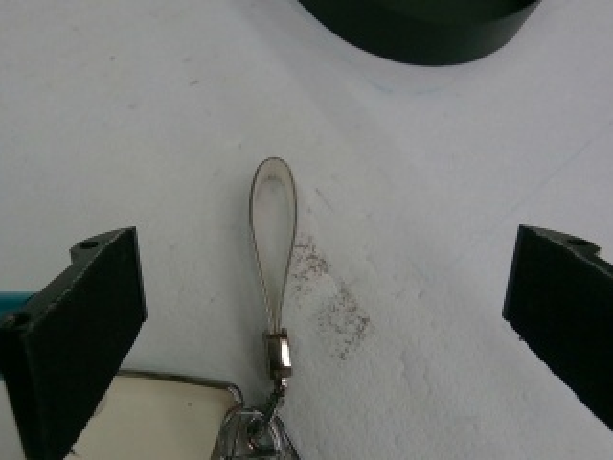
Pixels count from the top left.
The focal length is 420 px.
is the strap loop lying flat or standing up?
lying flat
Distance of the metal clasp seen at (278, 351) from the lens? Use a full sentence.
The depth of the metal clasp seen at (278, 351) is 166mm.
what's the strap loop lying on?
a white surface
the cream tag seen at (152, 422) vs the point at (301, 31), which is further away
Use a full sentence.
Given the cream tag seen at (152, 422) and the point at (301, 31), the farther one from the lens is the point at (301, 31).
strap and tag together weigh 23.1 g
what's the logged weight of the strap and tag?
23.1 g
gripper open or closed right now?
open
